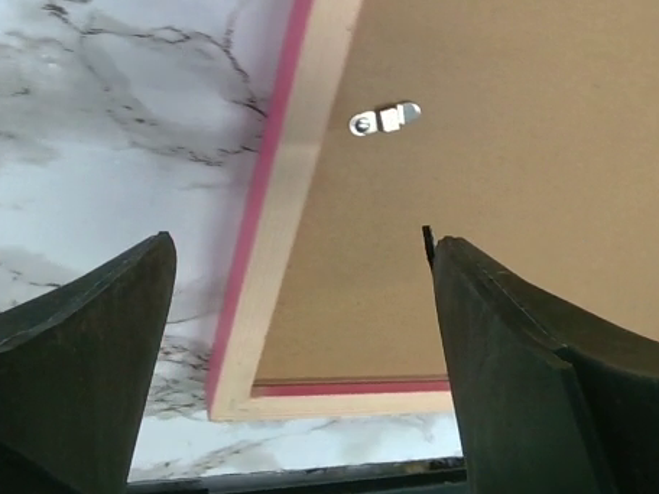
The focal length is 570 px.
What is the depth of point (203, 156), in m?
0.190
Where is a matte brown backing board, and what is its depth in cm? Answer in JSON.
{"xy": [577, 3], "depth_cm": 19.2}
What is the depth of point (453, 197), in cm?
22.0
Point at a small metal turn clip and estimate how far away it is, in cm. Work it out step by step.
Location: (390, 119)
Opposite edges: (349, 129), (421, 111)
Size in the image = √((421 − 349)² + (129 − 111)²) = 74 px
True size ≈ 2.6 cm
Depth = focal length × true size / size in the image = 570 × 2.6 / 74 = 20.0 cm
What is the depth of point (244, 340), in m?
0.213
